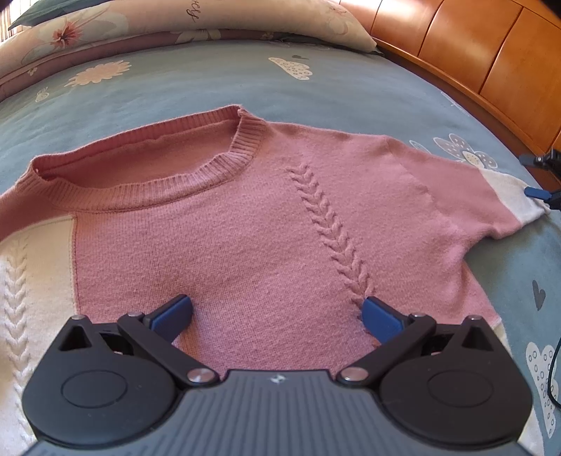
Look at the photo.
Give me the depth of the spot at (364, 183).
roughly 21.8cm
What distance is the spot at (81, 380) from the camera at?
roughly 4.7cm
farther from camera: the spot at (146, 196) than the spot at (175, 68)?
no
Checking: how far is the spot at (175, 68) from the spot at (312, 265)?
roughly 43.1cm
Is the spot at (77, 137) farther from the camera than the spot at (312, 265), or is it the other way around?
the spot at (77, 137)
If I'm looking through this camera, how far away is the spot at (202, 359)?
roughly 11.9cm
How distant is the spot at (364, 183) from the spot at (77, 137)?
roughly 31.6cm
How much is the distance from the spot at (202, 359) to the spot at (146, 196)?
roughly 12.5cm
